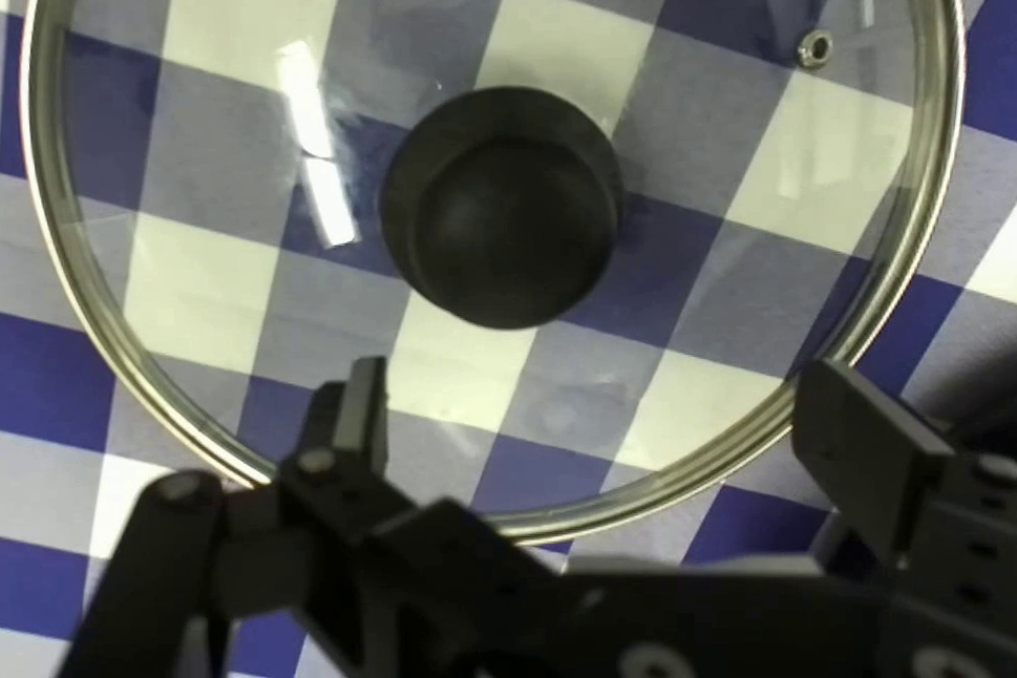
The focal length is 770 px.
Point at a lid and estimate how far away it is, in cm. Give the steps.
Location: (687, 204)
Edges: (45, 232), (928, 232)
Size in pixels = 928 − 45 = 883 px
Real size ≈ 23.7 cm
Depth = focal length × real size ÷ size in pixels = 770 × 23.7 ÷ 883 = 20.7 cm
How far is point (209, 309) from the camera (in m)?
0.230
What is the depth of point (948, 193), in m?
0.219
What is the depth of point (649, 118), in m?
0.209
